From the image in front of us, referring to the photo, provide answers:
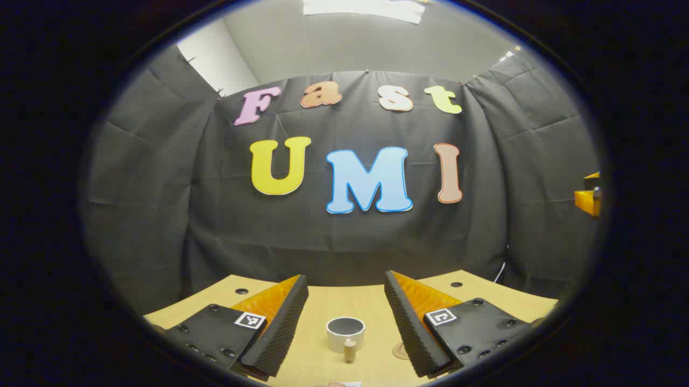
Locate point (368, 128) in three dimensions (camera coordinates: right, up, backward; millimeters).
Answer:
(109, 346, -688)

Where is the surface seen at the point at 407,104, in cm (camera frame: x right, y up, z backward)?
(30.8, 51.8, -67.7)

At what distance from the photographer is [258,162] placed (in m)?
0.69

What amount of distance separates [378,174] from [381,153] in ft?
0.34

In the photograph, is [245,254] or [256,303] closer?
[256,303]

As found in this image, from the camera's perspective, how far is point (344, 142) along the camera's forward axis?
68.5cm

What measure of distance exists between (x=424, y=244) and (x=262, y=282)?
2.496ft

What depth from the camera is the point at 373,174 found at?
0.67 meters

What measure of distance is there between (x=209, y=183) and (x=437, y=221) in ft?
3.62

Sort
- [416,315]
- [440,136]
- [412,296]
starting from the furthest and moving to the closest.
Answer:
[440,136], [412,296], [416,315]

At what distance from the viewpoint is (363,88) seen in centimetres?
69.4

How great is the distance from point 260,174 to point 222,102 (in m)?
0.69

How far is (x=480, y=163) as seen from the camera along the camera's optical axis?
1.971 ft

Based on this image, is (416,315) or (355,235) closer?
(416,315)

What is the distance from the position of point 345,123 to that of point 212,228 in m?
0.87

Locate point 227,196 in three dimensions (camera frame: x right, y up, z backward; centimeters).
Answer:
(-55.2, 1.0, -68.9)

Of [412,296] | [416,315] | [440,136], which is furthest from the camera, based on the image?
[440,136]

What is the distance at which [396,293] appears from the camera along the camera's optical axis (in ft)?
0.33

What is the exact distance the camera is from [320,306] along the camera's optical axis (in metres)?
0.50

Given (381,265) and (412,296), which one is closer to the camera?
(412,296)

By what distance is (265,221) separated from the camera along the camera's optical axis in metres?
0.69

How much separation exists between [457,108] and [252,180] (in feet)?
3.64

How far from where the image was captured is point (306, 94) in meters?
0.70
